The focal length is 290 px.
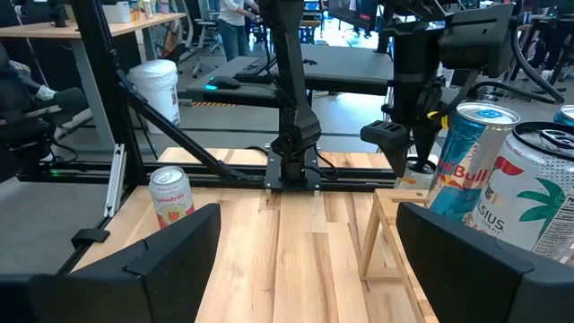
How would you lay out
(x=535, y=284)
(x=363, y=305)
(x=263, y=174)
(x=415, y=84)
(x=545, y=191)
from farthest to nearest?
(x=263, y=174), (x=363, y=305), (x=415, y=84), (x=545, y=191), (x=535, y=284)

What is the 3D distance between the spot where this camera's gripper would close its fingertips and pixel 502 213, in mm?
158

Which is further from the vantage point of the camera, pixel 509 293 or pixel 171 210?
pixel 171 210

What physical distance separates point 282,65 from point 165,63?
97.68 inches

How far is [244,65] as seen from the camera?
132.3cm

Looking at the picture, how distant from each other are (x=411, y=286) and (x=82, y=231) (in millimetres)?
562

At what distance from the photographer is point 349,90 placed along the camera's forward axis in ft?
3.226

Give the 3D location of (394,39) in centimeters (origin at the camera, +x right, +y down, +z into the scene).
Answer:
(14.4, -16.2, 37.9)

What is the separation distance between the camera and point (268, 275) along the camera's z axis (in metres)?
0.472

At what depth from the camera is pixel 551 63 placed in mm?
3617

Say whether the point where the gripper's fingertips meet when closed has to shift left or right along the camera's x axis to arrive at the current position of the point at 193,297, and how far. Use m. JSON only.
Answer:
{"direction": "left", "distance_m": 0.037}

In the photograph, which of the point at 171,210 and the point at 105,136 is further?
the point at 105,136

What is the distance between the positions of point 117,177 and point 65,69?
2801mm

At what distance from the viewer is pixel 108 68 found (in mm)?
534

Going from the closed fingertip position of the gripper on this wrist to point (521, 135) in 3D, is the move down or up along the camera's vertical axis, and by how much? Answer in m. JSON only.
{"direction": "up", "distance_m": 0.036}

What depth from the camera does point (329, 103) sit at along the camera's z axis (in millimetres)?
3500

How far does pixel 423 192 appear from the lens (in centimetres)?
38.8

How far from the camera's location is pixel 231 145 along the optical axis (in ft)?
8.480

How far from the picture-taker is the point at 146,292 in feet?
0.199

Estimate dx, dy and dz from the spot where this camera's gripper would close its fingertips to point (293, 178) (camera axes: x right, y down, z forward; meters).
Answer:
(0.010, 0.016, 0.548)

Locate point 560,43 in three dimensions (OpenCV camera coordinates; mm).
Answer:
(3313, -1443, 3469)

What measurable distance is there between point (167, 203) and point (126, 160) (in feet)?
0.713

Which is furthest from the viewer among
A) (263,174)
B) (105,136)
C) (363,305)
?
(105,136)

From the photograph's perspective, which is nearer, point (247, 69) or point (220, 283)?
point (220, 283)

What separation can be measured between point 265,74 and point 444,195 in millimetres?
971

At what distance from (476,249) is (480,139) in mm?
237

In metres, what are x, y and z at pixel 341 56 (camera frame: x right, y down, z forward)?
(0.239, -0.451, 1.227)
